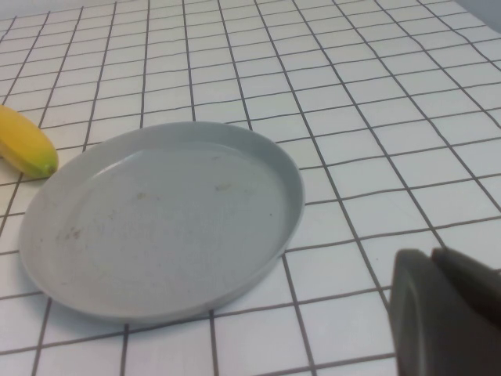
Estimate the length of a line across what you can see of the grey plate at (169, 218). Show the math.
Physical size ≈ 18.9 cm
Edges: (21, 258), (302, 188)
Apparent size = √((302 − 21)² + (258 − 188)²) = 290 px
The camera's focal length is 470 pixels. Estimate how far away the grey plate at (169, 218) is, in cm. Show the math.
Depth = focal length × physical size ÷ apparent size = 470 × 18.9 ÷ 290 = 30.6 cm
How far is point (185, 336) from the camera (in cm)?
27.0
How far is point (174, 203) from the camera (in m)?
0.352
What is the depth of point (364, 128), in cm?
40.9
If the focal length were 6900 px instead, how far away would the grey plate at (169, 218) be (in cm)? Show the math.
Depth = focal length × physical size ÷ apparent size = 6900 × 18.9 ÷ 290 = 449.7 cm
